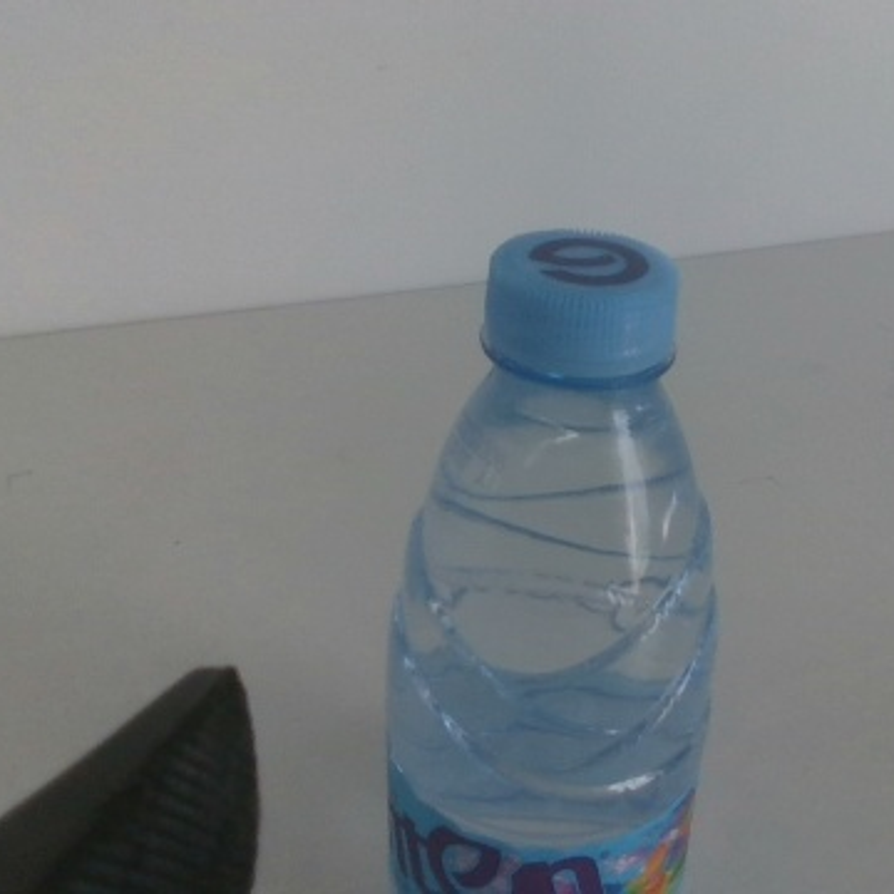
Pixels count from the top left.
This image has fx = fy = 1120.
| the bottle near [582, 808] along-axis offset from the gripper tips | 10 centimeters |
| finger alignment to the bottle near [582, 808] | 0 centimeters to the left / 9 centimeters down |
